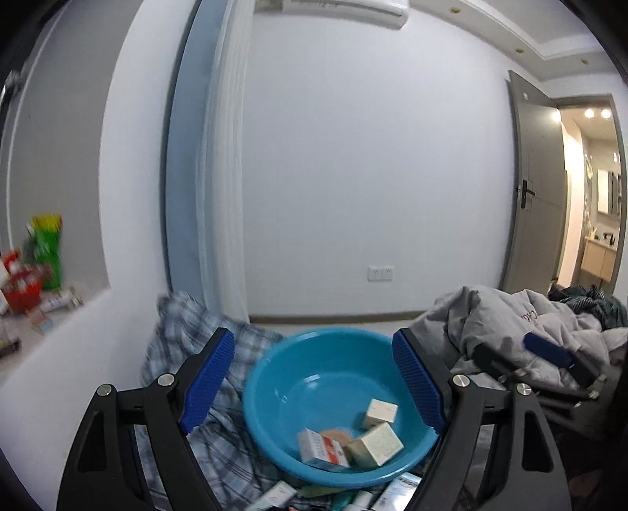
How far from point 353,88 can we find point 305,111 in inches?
12.83

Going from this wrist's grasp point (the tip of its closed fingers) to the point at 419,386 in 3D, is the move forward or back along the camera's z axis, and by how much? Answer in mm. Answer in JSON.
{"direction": "back", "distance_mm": 48}

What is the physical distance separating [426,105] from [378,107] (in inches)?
13.47

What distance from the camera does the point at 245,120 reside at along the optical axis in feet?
3.713

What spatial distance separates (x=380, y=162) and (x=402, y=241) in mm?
500

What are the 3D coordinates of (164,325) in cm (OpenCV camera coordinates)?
(-31.5, 12.7, 43.0)

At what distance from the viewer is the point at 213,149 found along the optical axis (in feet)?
2.176

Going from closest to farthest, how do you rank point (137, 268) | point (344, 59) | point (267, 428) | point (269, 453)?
point (269, 453) → point (267, 428) → point (137, 268) → point (344, 59)

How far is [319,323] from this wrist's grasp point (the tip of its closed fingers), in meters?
1.462

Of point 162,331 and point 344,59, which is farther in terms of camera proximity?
point 344,59

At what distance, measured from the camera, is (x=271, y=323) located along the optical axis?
1510 millimetres

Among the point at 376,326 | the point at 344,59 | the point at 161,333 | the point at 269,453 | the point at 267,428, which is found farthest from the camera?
the point at 376,326

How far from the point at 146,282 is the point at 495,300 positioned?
91.8 centimetres

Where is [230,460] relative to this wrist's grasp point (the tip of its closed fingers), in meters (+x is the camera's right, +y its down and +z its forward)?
(-0.130, 0.269, 0.139)

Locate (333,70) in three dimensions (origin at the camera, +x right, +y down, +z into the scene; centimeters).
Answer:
(11.6, -113.6, 106.6)

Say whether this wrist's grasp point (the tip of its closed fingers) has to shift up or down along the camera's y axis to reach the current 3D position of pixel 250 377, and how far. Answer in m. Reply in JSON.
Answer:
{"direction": "down", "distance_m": 0.158}

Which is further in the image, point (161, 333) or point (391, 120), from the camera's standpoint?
point (391, 120)

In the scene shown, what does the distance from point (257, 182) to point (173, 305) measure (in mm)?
953

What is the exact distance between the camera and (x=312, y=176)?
126.8 centimetres

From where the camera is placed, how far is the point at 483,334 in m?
0.341

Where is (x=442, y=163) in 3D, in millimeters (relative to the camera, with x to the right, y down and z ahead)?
(825, -651, 1287)

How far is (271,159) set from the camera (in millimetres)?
1219

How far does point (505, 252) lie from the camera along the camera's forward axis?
1.525m

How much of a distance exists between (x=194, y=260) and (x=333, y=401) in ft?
1.982

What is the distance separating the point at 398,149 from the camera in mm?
1249

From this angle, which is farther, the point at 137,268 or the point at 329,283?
the point at 329,283

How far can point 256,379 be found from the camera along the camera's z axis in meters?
0.375
